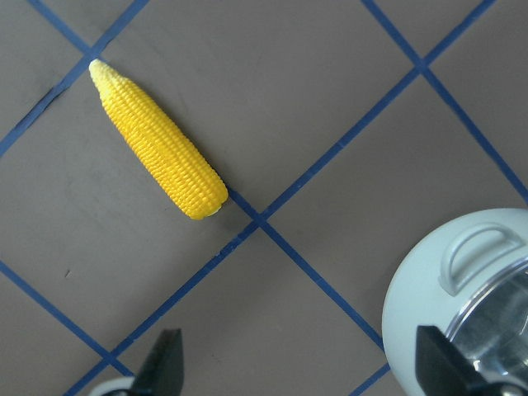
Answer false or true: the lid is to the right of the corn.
true
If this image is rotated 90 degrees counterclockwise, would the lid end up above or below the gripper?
above
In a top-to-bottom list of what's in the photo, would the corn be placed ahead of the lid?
yes
